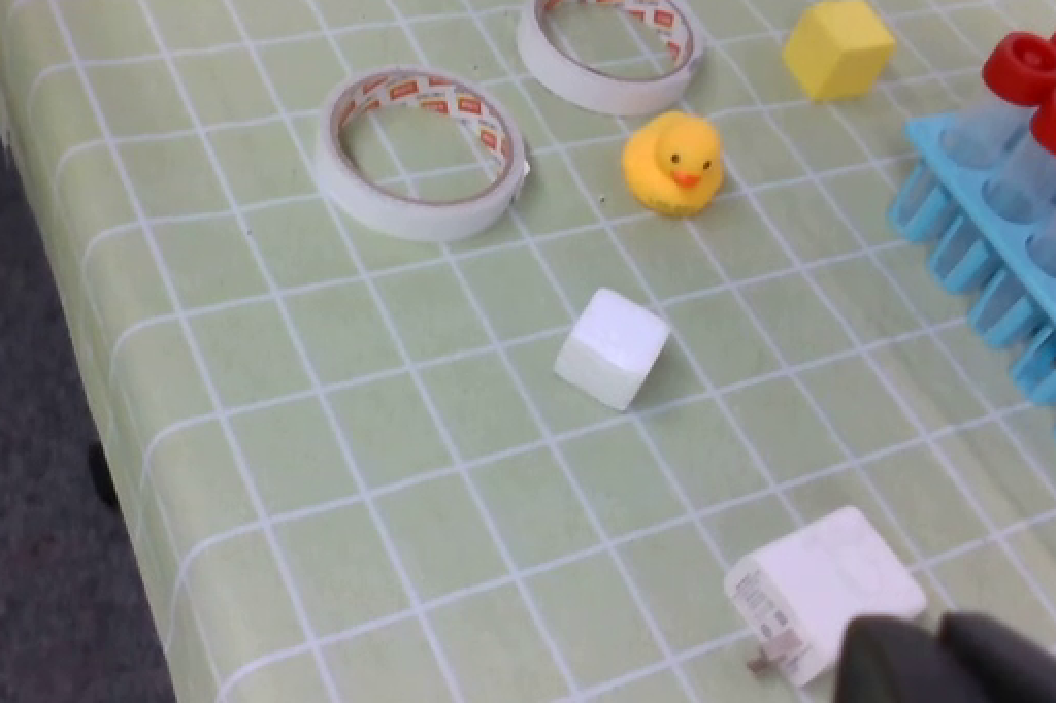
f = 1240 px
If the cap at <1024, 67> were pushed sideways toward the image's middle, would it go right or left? left
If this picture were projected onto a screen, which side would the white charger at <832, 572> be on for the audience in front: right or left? right
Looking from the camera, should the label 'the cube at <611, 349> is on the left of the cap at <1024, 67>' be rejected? no
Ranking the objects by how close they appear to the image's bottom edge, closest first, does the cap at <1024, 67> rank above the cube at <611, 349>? no
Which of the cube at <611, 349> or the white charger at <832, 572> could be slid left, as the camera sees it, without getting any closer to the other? the cube
